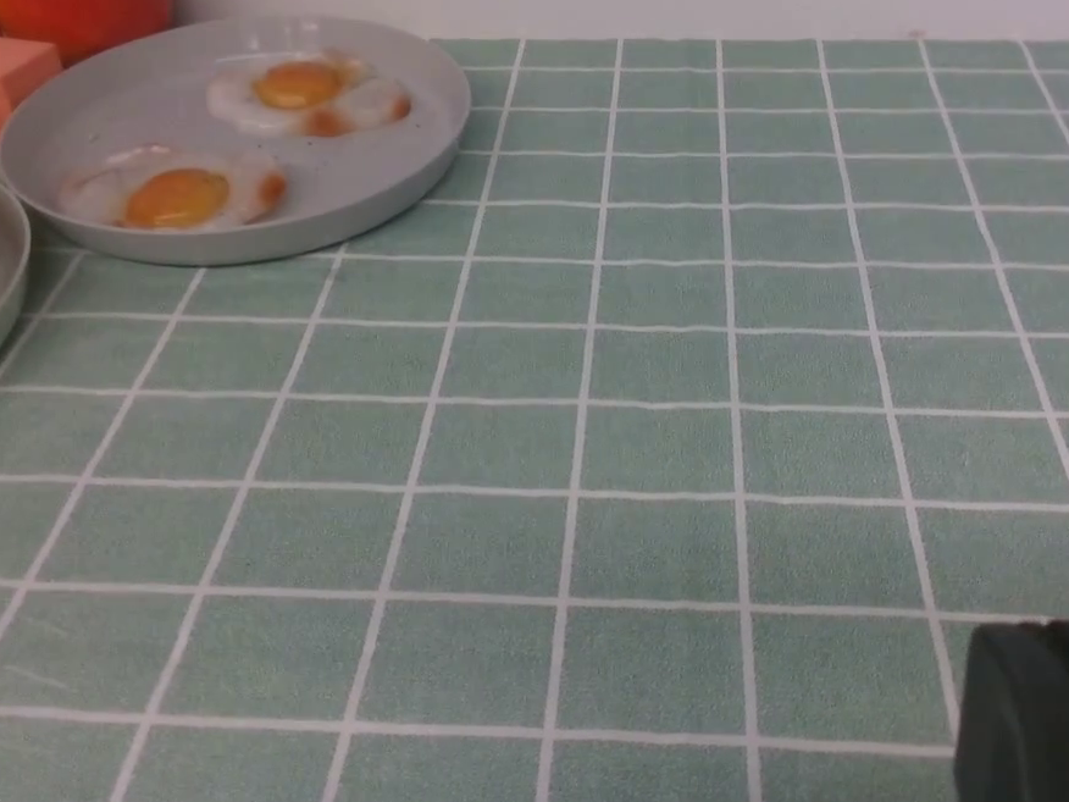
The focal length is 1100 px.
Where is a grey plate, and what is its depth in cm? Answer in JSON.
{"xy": [123, 100], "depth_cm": 49.7}
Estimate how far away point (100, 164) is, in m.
0.459
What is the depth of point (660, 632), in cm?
28.7
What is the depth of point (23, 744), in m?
0.269
